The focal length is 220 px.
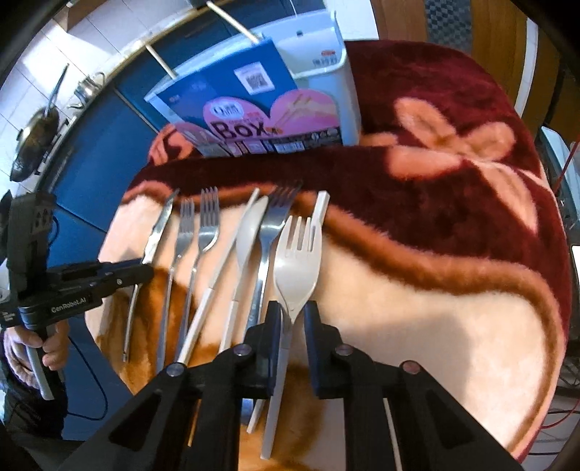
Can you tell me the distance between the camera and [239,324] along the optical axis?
0.146 m

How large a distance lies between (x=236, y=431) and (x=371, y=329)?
0.095m

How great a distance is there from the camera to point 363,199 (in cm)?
14.7

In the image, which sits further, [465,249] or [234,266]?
[234,266]

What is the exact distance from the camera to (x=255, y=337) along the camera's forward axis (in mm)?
88

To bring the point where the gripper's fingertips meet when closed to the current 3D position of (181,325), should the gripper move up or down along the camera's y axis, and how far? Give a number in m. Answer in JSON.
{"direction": "down", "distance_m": 0.025}

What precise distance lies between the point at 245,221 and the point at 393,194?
10.9 centimetres

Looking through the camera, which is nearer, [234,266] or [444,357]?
[444,357]

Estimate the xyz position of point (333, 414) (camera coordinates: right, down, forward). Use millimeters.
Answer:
(26, 96, 104)

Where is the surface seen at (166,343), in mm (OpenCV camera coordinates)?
(-111, 82, 164)

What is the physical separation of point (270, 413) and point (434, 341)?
0.352ft

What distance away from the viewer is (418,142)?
0.168m

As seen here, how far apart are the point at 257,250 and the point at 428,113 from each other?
0.687 feet

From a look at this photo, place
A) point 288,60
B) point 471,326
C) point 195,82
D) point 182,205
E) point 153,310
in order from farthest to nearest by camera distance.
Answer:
1. point 182,205
2. point 153,310
3. point 288,60
4. point 195,82
5. point 471,326

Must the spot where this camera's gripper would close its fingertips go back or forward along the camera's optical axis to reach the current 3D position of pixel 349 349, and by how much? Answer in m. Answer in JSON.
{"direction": "back", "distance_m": 0.053}

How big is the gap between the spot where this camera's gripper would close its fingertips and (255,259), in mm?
49

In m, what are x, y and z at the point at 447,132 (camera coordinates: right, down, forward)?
(0.153, -0.117, 0.153)

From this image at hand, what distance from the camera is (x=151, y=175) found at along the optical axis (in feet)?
0.907

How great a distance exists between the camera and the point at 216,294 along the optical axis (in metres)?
0.161

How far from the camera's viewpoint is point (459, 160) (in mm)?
127

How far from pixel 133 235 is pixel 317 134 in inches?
9.98

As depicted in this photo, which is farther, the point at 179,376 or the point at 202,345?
the point at 202,345

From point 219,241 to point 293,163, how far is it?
9.1 cm

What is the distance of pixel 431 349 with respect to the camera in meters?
0.100

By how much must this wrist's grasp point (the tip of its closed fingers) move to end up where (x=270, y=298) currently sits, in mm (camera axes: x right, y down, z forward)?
(-15, -6, 15)

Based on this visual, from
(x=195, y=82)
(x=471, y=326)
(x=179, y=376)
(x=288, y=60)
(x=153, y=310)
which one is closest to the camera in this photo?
(x=179, y=376)

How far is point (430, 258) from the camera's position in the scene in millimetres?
118
